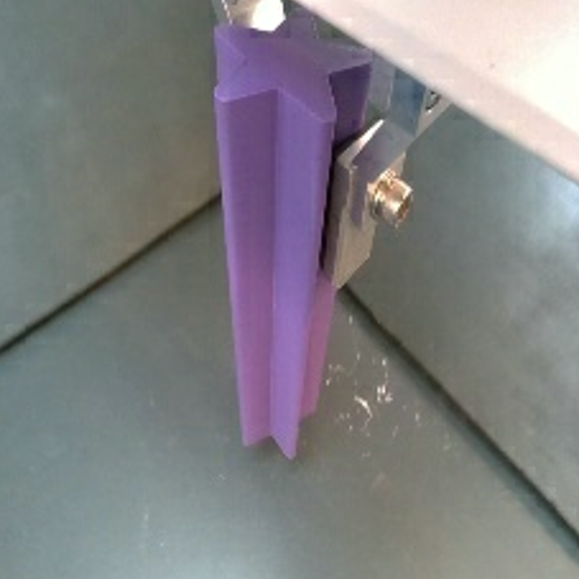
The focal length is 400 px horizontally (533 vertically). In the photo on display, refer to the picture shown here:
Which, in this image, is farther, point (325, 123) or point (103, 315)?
point (103, 315)

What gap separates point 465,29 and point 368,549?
0.670ft

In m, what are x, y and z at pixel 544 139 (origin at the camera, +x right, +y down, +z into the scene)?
(0.041, -0.018, 0.064)

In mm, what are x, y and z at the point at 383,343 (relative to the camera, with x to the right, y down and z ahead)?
(66, 28, 280)

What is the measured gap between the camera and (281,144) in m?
0.107

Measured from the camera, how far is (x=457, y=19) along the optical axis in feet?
0.217

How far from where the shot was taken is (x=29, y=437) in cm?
23.6

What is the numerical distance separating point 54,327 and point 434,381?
260 mm

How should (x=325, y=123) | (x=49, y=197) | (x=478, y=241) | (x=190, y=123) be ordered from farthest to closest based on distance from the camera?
1. (x=190, y=123)
2. (x=49, y=197)
3. (x=478, y=241)
4. (x=325, y=123)

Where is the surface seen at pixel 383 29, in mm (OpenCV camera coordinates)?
(17, -35, 73)

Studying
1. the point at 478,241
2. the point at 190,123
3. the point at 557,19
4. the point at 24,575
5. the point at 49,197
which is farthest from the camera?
the point at 190,123

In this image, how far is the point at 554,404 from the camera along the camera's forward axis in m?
0.223

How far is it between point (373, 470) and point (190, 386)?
12.2cm

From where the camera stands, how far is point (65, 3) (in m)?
0.270

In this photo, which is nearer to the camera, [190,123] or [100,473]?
[100,473]

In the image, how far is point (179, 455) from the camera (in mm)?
235

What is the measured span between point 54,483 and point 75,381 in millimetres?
50

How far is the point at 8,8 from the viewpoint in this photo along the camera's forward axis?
0.254 meters

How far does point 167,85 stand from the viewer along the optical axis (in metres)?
0.308

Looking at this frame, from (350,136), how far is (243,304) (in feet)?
0.193

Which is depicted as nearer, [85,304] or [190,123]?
[85,304]

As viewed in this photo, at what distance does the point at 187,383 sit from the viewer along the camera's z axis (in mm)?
259

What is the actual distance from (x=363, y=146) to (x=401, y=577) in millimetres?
180
